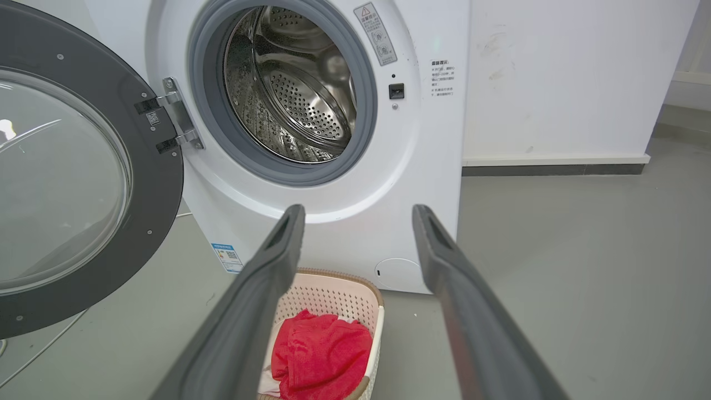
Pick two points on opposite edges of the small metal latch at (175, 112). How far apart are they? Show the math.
Actual size ≈ 11.8 cm
Opposite edges: (162, 81), (188, 142)
Apparent size = sqrt((188 - 162)^2 + (142 - 81)^2) = 66 px
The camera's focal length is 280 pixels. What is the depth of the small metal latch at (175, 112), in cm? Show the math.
Distance from the camera = focal length * actual size / apparent size = 280 * 11.8 / 66 = 50.1 cm
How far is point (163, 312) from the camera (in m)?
0.744
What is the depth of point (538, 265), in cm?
68.7
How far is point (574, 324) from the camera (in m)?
0.552
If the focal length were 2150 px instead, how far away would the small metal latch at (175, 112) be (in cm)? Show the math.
Distance from the camera = focal length * actual size / apparent size = 2150 * 11.8 / 66 = 384.4 cm
